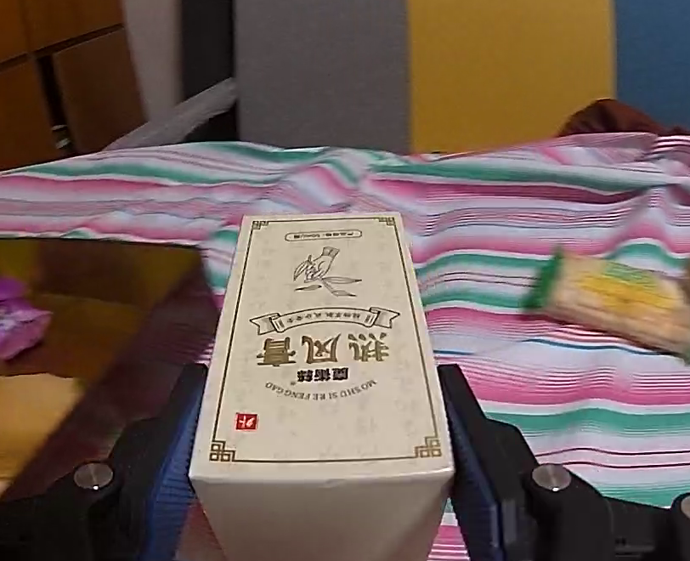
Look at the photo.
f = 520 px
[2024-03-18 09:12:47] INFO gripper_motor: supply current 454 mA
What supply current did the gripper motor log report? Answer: 454 mA
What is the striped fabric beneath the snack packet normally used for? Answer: Covering a surface
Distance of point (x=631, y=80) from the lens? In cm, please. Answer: About 76.4 centimetres.
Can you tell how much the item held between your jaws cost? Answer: No, the photo can't show its price.
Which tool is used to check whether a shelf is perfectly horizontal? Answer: A spirit level
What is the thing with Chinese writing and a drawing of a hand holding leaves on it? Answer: It is a cream cardboard box of a Chinese product.
